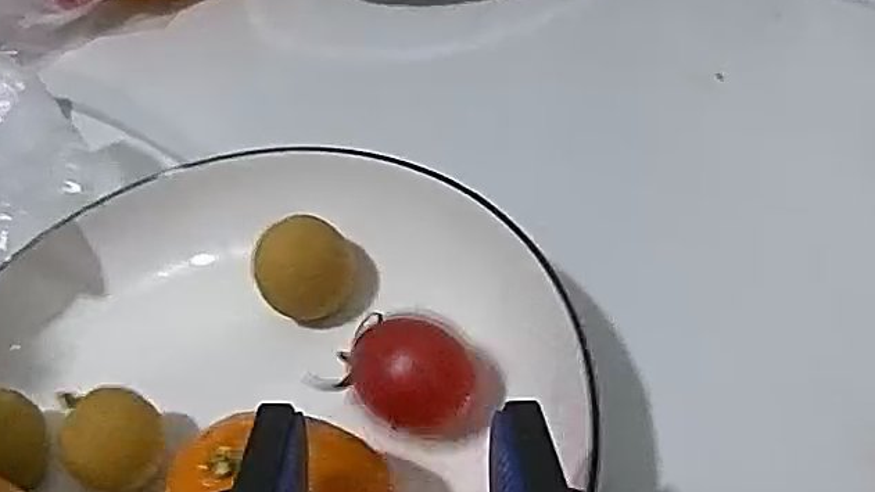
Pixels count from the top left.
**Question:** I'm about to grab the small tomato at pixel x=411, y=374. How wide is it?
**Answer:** 2.8 centimetres

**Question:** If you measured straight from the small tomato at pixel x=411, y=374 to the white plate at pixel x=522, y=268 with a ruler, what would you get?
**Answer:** 3.3 centimetres

